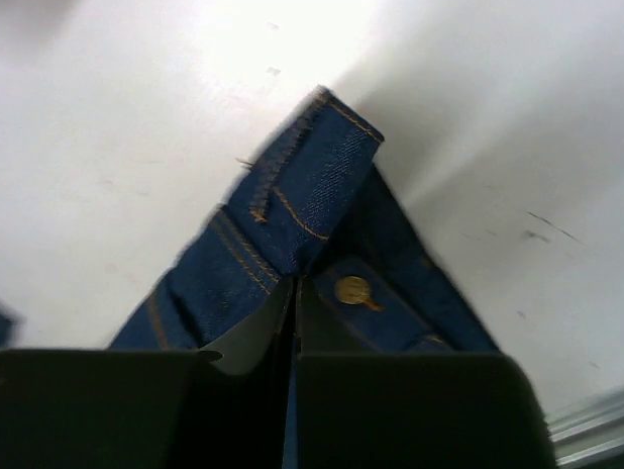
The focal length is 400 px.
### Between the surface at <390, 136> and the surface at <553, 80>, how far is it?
The surface at <553, 80> and the surface at <390, 136> sit about 83 mm from each other.

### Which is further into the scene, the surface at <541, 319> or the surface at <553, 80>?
Ranking the surface at <541, 319> and the surface at <553, 80> by depth, the farther comes out as the surface at <541, 319>.

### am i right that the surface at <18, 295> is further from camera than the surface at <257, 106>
Yes

